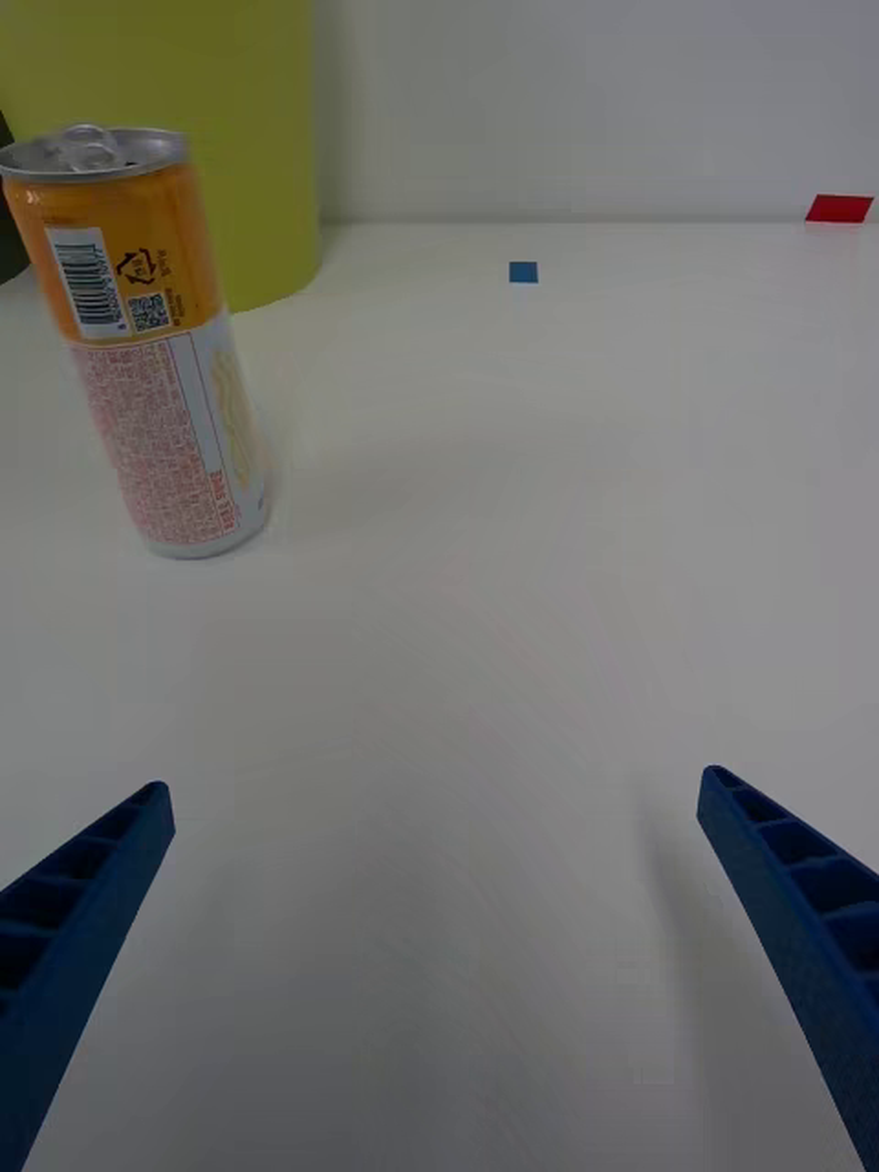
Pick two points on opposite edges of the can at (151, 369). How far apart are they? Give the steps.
True span ≈ 13.9 cm
Opposite edges: (84, 127), (203, 556)
Span in pixels = √((203 - 84)² + (556 - 127)²) = 445 px
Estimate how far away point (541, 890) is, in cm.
18.1
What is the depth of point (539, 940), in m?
0.172
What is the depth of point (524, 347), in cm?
40.4
